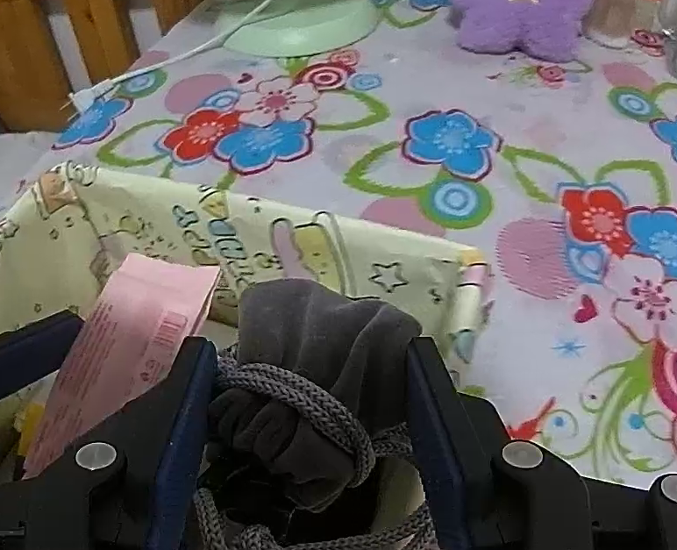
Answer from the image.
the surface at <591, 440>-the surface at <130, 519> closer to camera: surface at <130, 519>
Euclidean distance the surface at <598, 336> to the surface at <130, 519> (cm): 26.1
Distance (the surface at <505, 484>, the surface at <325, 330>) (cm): 5.8
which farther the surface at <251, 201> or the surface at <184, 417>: surface at <251, 201>
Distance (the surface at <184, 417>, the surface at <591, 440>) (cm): 21.2
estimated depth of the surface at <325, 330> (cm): 12.3
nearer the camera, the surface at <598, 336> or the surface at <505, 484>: surface at <505, 484>
